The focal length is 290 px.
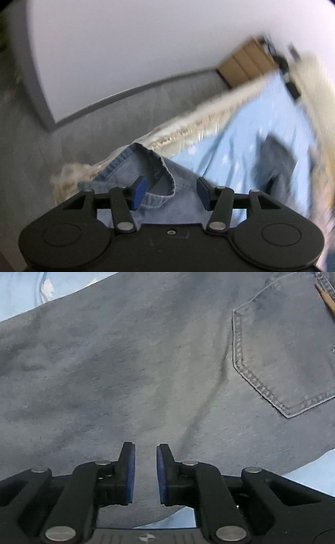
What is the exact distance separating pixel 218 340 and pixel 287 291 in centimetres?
11.1

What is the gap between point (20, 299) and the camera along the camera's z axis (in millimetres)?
279

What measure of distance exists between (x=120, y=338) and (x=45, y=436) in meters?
0.115

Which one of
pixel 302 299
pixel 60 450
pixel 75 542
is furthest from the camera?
pixel 302 299

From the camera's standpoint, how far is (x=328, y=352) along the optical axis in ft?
0.935

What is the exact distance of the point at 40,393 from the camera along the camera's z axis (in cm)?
25.4

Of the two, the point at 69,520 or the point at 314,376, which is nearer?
the point at 69,520

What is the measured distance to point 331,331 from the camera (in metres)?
0.287

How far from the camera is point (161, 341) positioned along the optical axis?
0.875ft

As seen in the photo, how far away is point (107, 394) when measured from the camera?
0.841 feet

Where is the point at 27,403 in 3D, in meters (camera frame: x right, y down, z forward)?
(-0.133, -0.002, 0.253)

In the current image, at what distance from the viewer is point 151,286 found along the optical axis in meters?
0.259

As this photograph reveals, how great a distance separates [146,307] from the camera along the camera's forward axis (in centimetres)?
26.0

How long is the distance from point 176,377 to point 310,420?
14.7 cm

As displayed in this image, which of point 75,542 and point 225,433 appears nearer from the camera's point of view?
point 75,542

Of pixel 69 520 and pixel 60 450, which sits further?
pixel 60 450

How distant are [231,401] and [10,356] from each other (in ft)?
0.729

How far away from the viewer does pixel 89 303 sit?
11.06 inches

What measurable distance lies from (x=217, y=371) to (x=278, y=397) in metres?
0.068

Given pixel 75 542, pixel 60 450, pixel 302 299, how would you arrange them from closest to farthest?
pixel 75 542, pixel 60 450, pixel 302 299

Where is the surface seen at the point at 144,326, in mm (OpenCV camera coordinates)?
(-21, -75, 261)

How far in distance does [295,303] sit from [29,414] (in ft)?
1.016

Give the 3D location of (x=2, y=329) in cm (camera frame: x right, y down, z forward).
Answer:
(-16.6, -7.7, 25.1)
